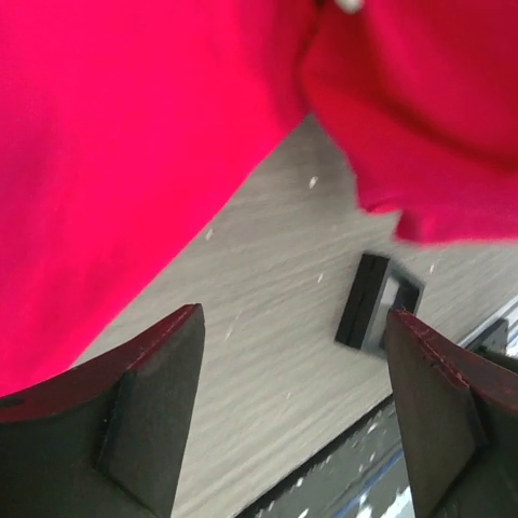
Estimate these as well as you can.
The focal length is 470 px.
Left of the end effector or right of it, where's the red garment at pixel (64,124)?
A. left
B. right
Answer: A
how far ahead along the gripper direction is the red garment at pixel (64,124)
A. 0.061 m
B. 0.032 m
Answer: A
